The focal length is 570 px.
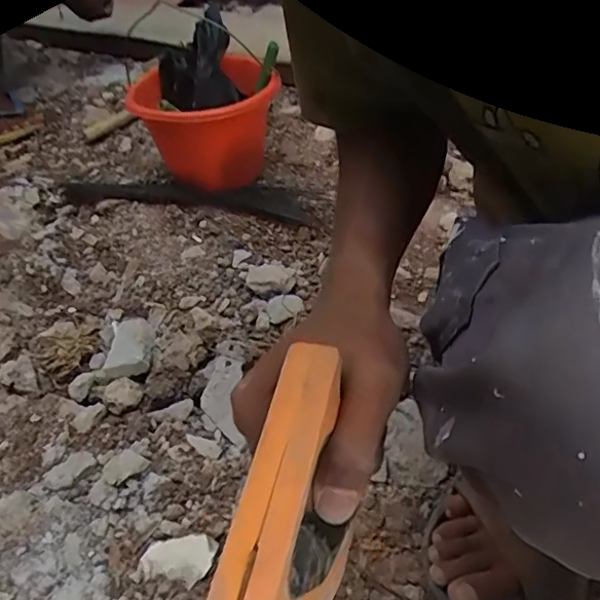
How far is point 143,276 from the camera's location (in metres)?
0.867

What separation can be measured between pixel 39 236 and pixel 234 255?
32.4 centimetres

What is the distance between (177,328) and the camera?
0.796 metres

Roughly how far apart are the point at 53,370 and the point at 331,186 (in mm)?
541

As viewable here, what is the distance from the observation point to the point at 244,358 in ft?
2.430

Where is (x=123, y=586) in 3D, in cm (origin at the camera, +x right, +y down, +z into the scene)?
(-15.9, 25.9, 51.8)

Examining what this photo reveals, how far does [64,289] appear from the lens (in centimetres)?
85.3

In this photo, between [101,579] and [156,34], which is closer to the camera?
[101,579]

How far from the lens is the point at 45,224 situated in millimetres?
973

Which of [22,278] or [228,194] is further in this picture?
[228,194]

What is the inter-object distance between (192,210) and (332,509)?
0.812m

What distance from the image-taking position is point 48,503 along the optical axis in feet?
1.927

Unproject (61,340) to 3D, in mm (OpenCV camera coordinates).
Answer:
(-312, 53, 749)

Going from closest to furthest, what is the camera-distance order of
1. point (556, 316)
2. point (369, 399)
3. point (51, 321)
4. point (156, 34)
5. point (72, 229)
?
point (556, 316) → point (369, 399) → point (51, 321) → point (72, 229) → point (156, 34)

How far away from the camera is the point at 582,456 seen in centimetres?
15.9

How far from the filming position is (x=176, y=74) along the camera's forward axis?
0.961m

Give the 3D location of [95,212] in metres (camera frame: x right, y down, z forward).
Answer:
(-0.347, -0.149, 0.969)

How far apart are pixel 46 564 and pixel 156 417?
0.188 meters

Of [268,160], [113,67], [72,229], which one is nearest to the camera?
[72,229]

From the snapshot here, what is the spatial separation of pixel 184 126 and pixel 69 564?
24.20 inches

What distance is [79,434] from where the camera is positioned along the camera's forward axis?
0.659m

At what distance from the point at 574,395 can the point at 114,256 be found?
2.715 ft

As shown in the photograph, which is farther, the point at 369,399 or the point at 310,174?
the point at 310,174
